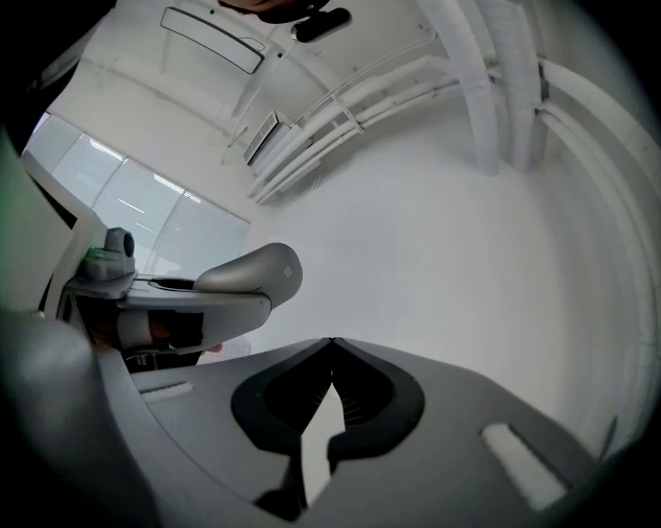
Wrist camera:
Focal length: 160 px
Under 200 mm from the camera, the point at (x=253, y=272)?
Yep.
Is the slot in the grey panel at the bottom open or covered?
Open
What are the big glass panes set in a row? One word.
Windows
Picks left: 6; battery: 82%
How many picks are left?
6 picks
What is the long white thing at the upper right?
It is a set of white pipes or beams running along the ceiling.
